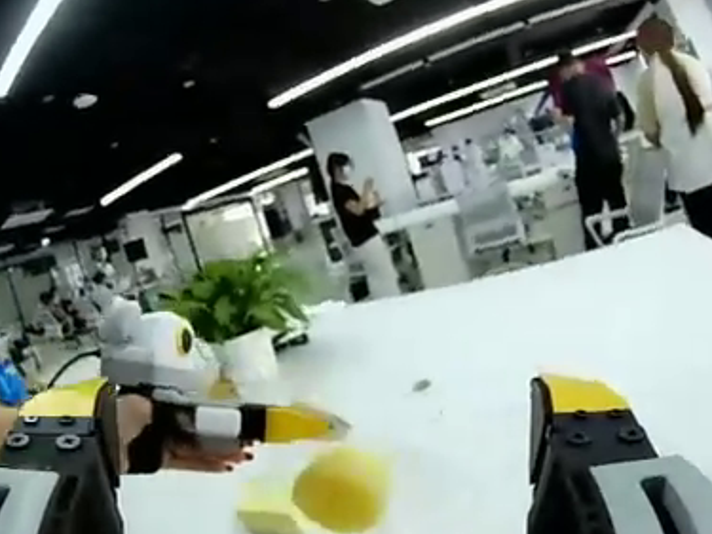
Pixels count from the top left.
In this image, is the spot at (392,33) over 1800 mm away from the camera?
Yep
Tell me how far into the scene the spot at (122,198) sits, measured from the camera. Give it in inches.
Around 195.9 in
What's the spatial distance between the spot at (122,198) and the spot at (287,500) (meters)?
Around 5.720 m
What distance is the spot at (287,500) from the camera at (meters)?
Around 0.423 m
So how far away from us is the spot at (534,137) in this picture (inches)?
Around 211.0 in
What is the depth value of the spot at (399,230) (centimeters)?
Around 353.7 cm
